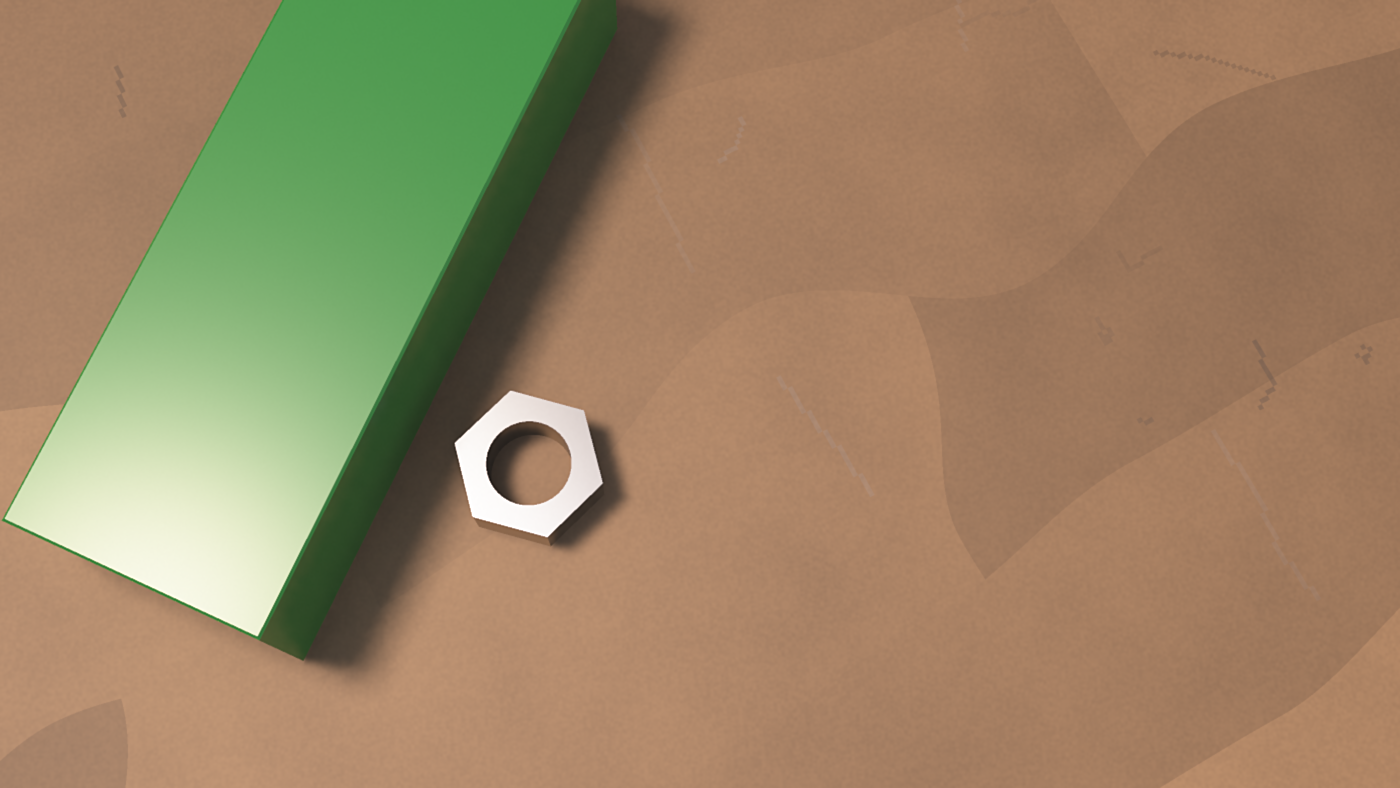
Give me the depth of point 242,629.
Answer: 25.5cm.
depth of point 757,279
Answer: 30.1cm.
Distance, the nut at 514,425 to point 325,421?
Answer: 3.4cm.
What's the spatial distance between point 283,7 and point 187,446?
Answer: 6.3cm.
Depth estimate for the nut at 514,425, please.
Answer: 28.6cm.
